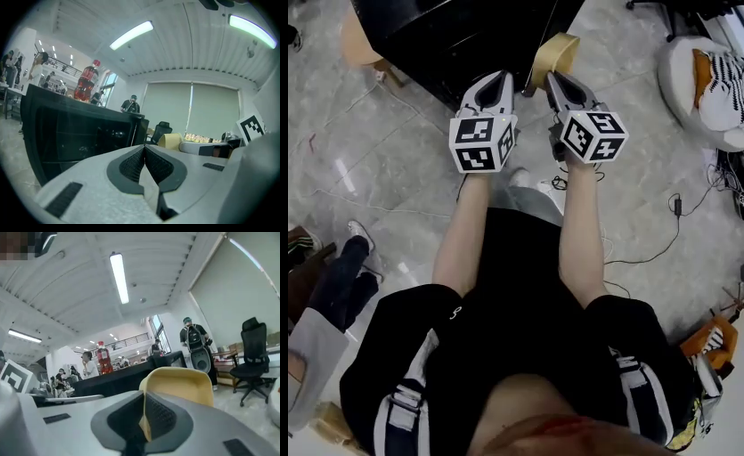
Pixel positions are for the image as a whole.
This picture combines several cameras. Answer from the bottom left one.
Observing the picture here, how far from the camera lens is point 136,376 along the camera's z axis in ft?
1.041

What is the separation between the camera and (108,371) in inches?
14.61

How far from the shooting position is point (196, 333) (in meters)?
1.308

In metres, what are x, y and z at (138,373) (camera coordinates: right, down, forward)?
(-0.008, 0.118, 0.318)

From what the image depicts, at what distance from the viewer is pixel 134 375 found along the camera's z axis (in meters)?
0.316

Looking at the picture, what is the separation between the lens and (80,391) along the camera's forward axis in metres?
0.281

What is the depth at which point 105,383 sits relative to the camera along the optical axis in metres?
0.301

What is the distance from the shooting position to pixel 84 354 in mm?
1910

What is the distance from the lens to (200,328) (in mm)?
1364
